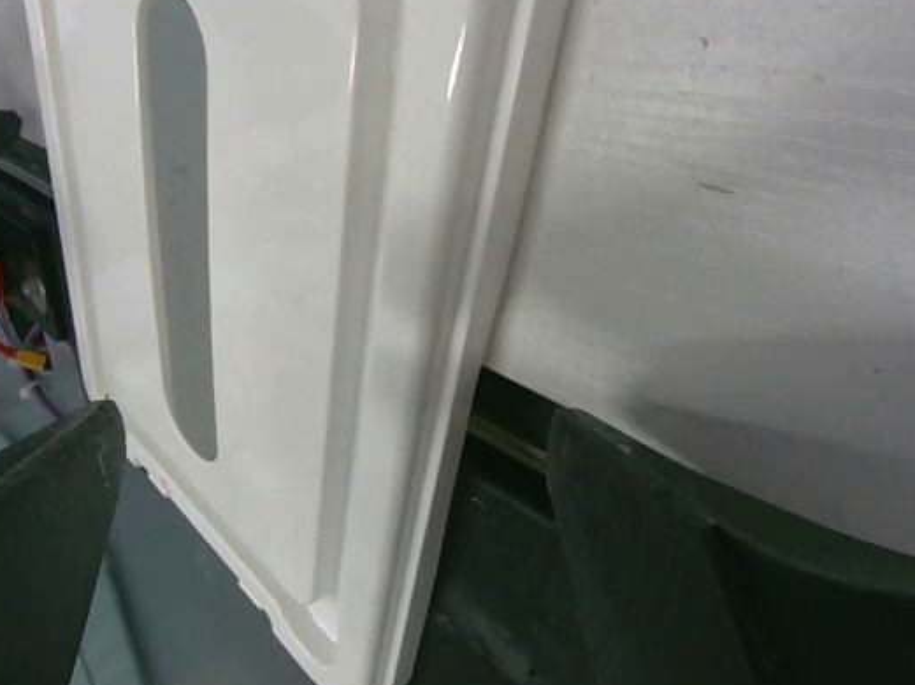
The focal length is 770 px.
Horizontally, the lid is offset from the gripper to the left.
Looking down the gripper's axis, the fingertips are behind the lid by 0.092 meters.
